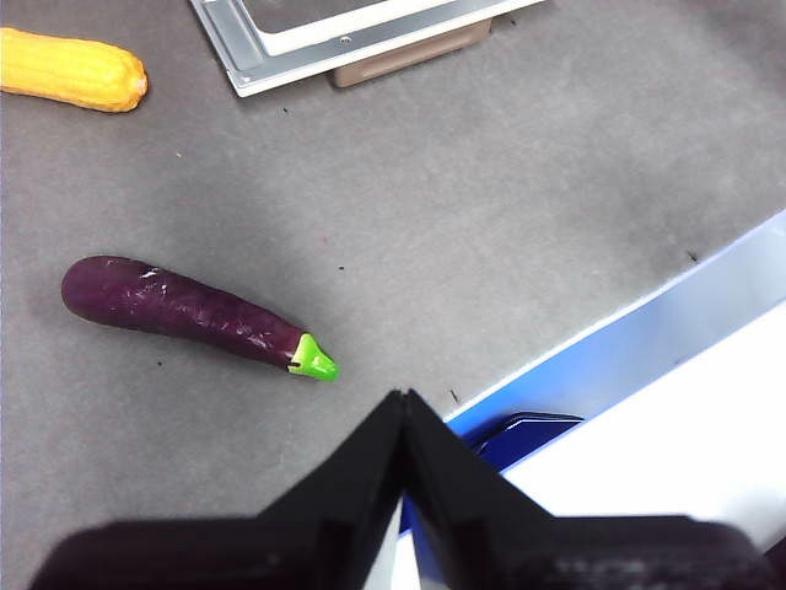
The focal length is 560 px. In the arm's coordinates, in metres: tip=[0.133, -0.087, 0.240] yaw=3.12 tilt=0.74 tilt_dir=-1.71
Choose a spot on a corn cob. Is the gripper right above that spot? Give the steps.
Corn cob: pixel (70, 68)
Spot straight below the gripper: (362, 485)
Gap right in the picture ≈ -0.202 m
Gap up in the picture ≈ 0.261 m
Picture right, in the arm's axes = (cos(yaw), sin(yaw)) = (cos(3.12), sin(3.12)) = (-1.000, 0.022)
Picture up, in the arm's axes = (-sin(yaw), cos(yaw)) = (-0.022, -1.000)
Move = gap right × picture right + gap up × picture up = -0.202 × (-1.000, 0.022) + 0.261 × (-0.022, -1.000) = (0.196, -0.265) m
Target = tip + move = (0.133, -0.087) + (0.196, -0.265) = (0.329, -0.352) m
Distance to move = √(0.196² + (-0.265)²) = 0.330 m
Lined up (within 0.02 m)? 0.330 ≥ 0.02, so no
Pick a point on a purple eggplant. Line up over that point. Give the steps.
Purple eggplant: pixel (184, 310)
Spot straight below the gripper: (362, 485)
Gap right in the picture ≈ -0.106 m
Gap up in the picture ≈ 0.093 m
Picture right, in the arm's axes = (cos(yaw), sin(yaw)) = (cos(3.12), sin(3.12)) = (-1.000, 0.022)
Picture up, in the arm's axes = (-sin(yaw), cos(yaw)) = (-0.022, -1.000)
Move = gap right × picture right + gap up × picture up = -0.106 × (-1.000, 0.022) + 0.093 × (-0.022, -1.000) = (0.104, -0.095) m
Target = tip + move = (0.133, -0.087) + (0.104, -0.095) = (0.237, -0.182) m
Distance to move = √(0.104² + (-0.095)²) = 0.141 m
Lined up before the move (within 0.02 m)? 0.141 ≥ 0.02, so no
